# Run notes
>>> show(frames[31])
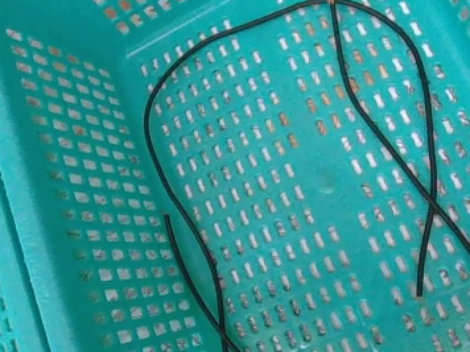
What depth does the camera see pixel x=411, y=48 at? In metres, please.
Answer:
about 0.299 m
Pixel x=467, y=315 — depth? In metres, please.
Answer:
about 0.261 m
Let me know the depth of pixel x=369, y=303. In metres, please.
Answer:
about 0.278 m
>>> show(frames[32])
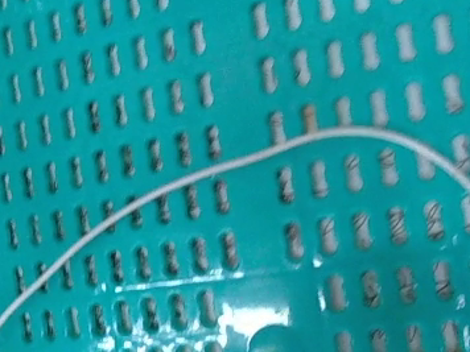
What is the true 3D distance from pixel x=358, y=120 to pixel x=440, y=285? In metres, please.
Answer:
about 0.047 m
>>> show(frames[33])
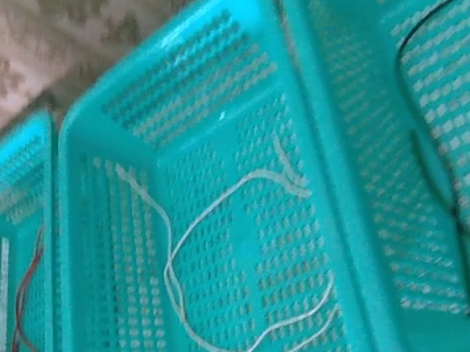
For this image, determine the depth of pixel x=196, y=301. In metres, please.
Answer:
about 0.483 m
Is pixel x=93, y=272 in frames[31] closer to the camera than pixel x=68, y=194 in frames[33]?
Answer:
yep
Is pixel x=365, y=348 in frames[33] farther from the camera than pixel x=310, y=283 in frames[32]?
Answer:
yep
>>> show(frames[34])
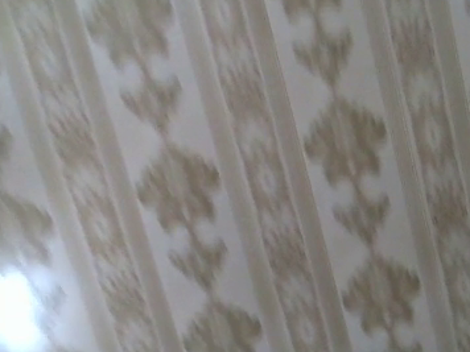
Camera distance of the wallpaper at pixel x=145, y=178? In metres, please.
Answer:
about 0.422 m
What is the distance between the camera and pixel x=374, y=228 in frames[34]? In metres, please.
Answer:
about 0.430 m
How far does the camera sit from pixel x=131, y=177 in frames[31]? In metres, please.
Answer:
about 0.309 m
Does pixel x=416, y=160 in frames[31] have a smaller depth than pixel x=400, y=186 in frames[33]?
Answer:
yep
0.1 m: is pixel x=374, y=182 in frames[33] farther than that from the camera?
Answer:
yep
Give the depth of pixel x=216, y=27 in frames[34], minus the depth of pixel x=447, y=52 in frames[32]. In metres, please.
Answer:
0.288 m
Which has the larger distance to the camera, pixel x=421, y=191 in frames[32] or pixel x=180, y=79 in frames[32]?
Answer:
pixel x=180, y=79 in frames[32]
